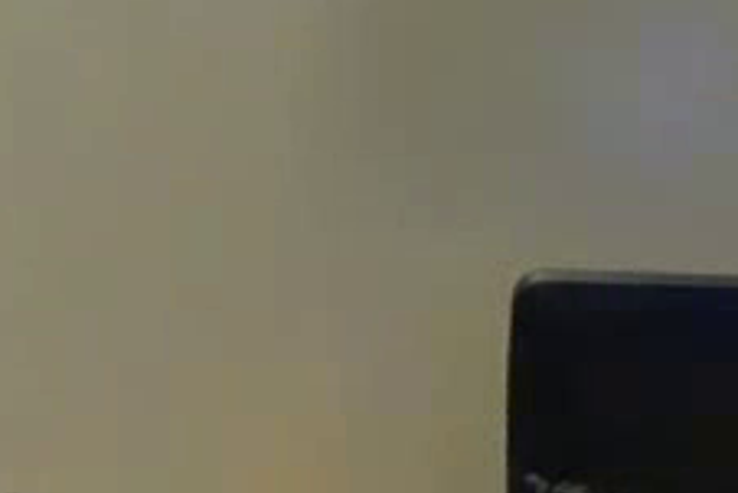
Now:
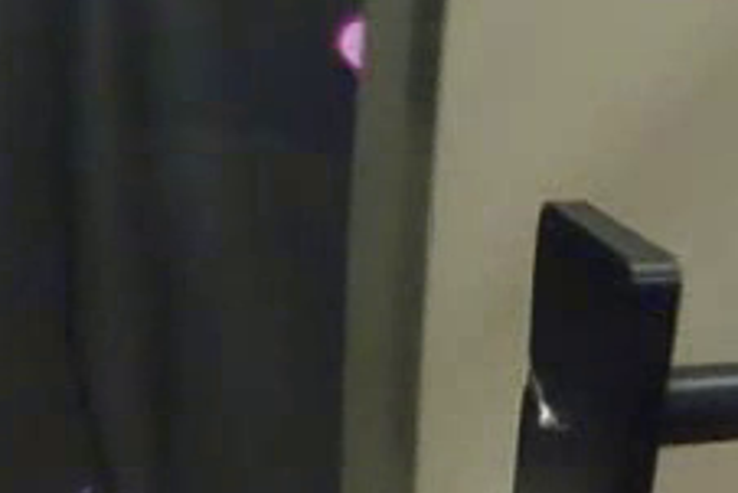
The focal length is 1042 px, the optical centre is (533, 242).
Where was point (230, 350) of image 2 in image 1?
out of view
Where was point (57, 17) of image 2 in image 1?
out of view
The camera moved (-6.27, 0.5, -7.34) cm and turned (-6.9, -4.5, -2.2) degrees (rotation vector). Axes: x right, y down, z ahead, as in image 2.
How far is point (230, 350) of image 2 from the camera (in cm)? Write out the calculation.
Same point in image 1: out of view, so can't triangulate
Depth ≈ 82.3 cm
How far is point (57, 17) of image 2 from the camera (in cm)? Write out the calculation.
Same point in image 1: out of view, so can't triangulate
Depth ≈ 78.3 cm
